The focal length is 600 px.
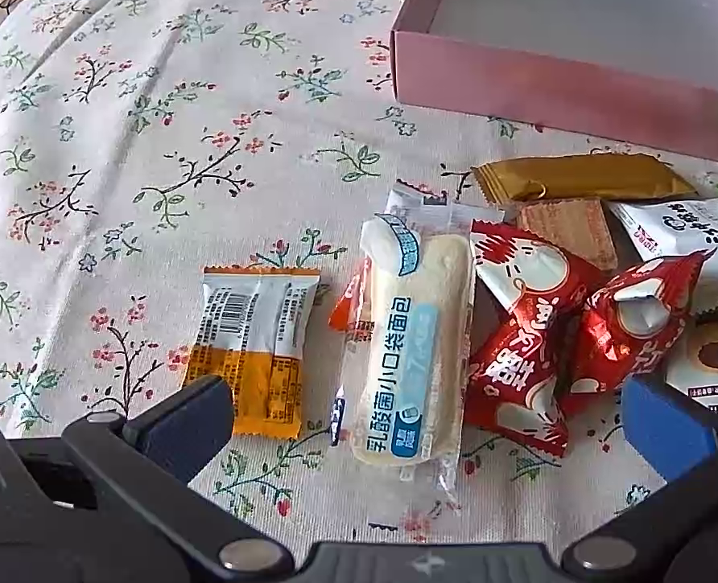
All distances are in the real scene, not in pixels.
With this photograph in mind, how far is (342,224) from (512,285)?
0.090 meters

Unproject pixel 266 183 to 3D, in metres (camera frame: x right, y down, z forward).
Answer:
(-0.044, -0.050, 0.280)

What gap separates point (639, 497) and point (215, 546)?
0.176m

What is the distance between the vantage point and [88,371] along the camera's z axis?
23.4 centimetres

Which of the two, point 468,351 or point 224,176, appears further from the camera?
point 224,176

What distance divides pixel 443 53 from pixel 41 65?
0.939 feet

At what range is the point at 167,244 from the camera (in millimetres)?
265

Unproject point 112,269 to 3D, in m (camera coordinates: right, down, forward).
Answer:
(-0.114, -0.008, 0.260)

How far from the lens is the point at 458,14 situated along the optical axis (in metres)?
0.344

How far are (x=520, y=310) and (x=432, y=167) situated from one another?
10.6cm

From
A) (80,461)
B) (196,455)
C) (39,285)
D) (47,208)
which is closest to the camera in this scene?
(80,461)

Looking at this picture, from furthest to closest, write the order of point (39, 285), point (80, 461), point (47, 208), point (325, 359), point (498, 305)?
point (47, 208) → point (39, 285) → point (325, 359) → point (498, 305) → point (80, 461)

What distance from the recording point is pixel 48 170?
0.987 ft

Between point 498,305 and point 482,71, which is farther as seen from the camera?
point 482,71

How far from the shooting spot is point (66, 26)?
382 mm

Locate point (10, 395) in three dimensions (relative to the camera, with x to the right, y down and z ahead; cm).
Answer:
(-15.5, 4.8, 23.0)

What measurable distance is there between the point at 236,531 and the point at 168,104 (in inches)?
11.67

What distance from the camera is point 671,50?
1.054ft

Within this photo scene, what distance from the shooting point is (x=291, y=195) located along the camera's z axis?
274 mm

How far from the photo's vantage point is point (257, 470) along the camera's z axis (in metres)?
0.207

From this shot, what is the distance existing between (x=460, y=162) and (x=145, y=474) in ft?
0.756

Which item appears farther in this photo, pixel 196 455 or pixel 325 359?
pixel 325 359

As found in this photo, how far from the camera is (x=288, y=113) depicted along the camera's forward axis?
305 millimetres
